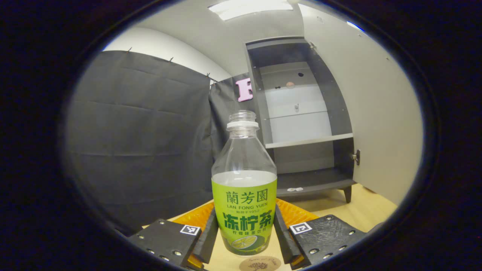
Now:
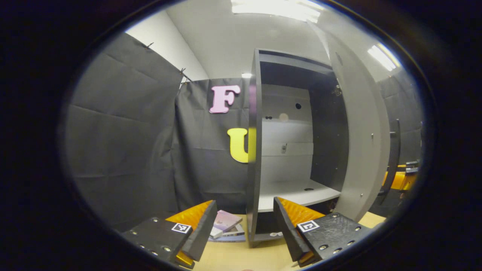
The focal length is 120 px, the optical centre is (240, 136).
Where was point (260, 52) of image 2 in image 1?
[246, 44]
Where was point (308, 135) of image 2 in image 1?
[316, 94]
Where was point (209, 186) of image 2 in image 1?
hidden
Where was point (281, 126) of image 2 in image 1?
[290, 91]
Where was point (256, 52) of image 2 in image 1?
[244, 45]
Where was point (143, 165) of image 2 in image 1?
[186, 146]
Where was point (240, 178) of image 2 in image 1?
hidden
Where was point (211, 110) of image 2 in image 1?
[239, 100]
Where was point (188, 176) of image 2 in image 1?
hidden
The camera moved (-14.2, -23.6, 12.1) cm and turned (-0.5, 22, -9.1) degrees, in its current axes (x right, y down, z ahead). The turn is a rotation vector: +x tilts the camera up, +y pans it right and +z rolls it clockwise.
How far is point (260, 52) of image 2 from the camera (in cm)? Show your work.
In image 1: (246, 44)
Lens distortion: too large to triangulate
Estimated depth ≈ 38.2 cm
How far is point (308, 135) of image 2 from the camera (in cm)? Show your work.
In image 1: (316, 94)
Lens distortion: too large to triangulate
Estimated depth ≈ 64.3 cm
